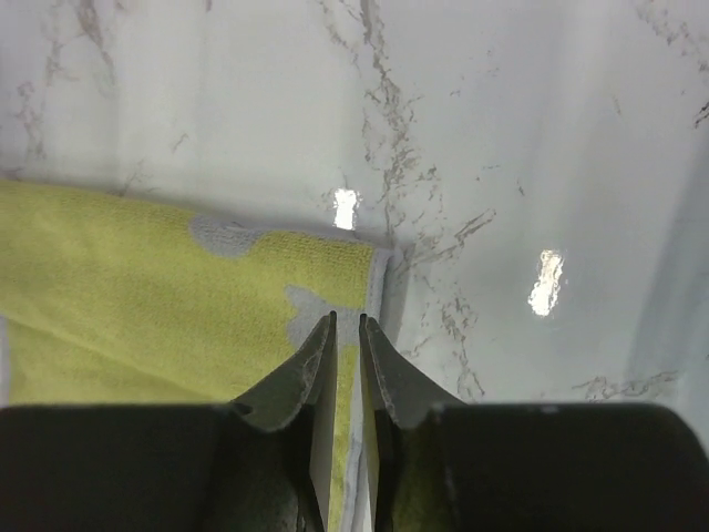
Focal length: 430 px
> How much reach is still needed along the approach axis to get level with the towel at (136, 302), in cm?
Roughly 5.7 centimeters
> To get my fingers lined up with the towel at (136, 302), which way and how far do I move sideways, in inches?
Left: 4.5 inches
